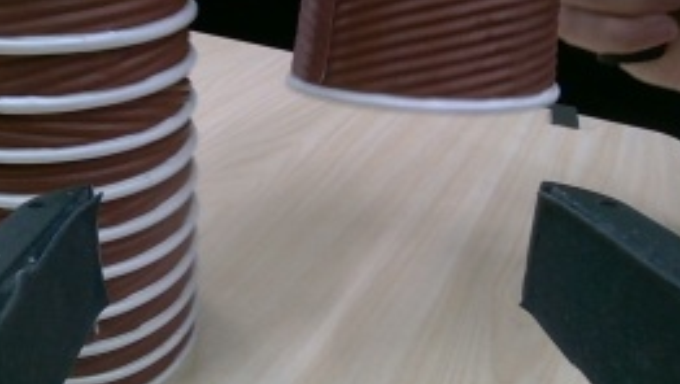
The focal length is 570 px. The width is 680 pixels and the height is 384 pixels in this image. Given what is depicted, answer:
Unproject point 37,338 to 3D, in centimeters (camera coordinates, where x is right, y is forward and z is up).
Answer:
(-4.1, 7.1, -2.0)

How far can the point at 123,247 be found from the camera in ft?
0.54

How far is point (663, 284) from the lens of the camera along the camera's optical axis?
0.08m

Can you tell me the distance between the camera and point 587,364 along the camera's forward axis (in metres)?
0.09

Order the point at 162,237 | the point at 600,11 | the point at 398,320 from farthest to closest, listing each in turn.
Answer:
1. the point at 398,320
2. the point at 600,11
3. the point at 162,237

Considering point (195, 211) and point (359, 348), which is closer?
point (195, 211)

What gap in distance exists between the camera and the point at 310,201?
0.33 m

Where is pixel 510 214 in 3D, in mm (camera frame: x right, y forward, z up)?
(97, 345, -13)

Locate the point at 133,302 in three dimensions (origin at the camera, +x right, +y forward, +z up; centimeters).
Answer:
(-6.6, 17.3, -3.5)

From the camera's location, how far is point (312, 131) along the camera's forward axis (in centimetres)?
42.0

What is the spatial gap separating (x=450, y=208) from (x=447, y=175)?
4.4 centimetres

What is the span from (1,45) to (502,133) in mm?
393

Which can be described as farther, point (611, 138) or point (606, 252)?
point (611, 138)

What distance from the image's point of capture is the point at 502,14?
156 mm

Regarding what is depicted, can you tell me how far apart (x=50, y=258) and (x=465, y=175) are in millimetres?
332

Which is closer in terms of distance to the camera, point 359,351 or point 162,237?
point 162,237

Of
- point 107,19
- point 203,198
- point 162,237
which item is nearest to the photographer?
point 107,19

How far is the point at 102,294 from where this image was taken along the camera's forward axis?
10.4 cm

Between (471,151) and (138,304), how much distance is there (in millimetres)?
297

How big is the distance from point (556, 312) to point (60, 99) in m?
0.12

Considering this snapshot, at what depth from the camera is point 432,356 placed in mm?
235

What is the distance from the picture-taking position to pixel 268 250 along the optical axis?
0.929ft
